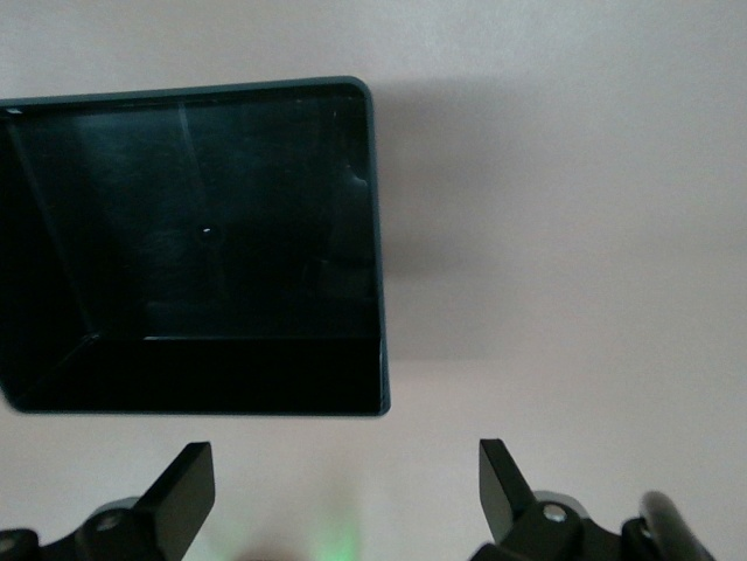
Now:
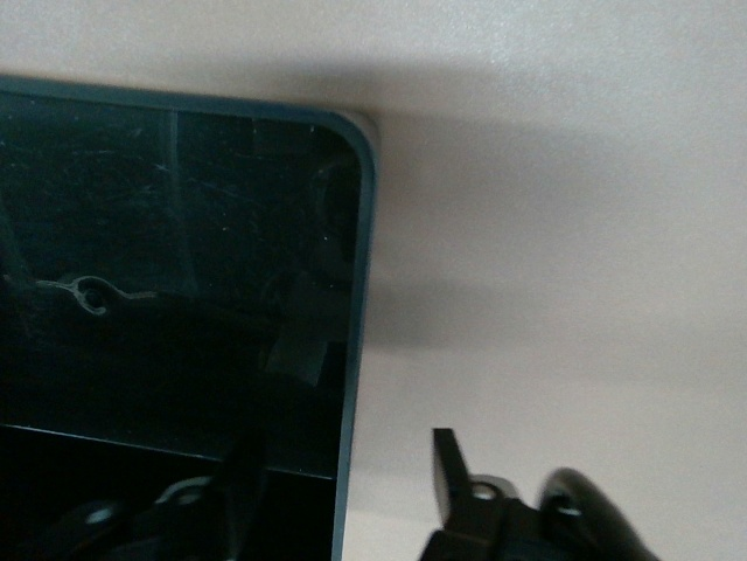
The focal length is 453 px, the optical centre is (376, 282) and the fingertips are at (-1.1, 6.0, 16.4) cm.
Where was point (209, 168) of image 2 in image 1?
[275, 133]
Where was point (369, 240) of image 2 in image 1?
[379, 155]
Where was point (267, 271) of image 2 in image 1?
[316, 194]
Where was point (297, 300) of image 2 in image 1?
[335, 208]
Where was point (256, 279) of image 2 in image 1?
[309, 200]
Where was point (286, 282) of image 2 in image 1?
[327, 199]
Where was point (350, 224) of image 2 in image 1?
[362, 148]
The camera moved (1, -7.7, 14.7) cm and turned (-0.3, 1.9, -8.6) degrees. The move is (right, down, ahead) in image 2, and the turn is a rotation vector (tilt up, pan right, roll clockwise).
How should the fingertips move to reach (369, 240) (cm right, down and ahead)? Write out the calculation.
Match in image 1: (379, 155)
Lens distortion: small
With the camera's turn undone = (379, 155) rotated by (0.3, -1.9, 8.6) degrees = (383, 153)
Parallax in y = 153 - 240 = -87 px
Pixels from centre = 153 - 282 = -129 px
Depth = (focal length × move down - pixels from centre × move ahead) / parallax = (453 × (-7.7) - (-129) × 14.7) / (-87) = (-3488.1 - (-1896.3)) / (-87) = -1591.8 / (-87) = 18.3 cm
Right of the camera = (x - centre x) × depth / focal length = (369 - 376) × 18.3 / 453 = -0.3 cm
Down from the camera = (y - centre y) × depth / focal length = (240 - 282) × 18.3 / 453 = -1.7 cm
From the fingertips = (right, down, depth) - fingertips = (-0.3, -1.7, 18.3) - (-1.1, 6.0, 16.4) = (0.8, -7.7, 1.9) cm
Between the fingers? no
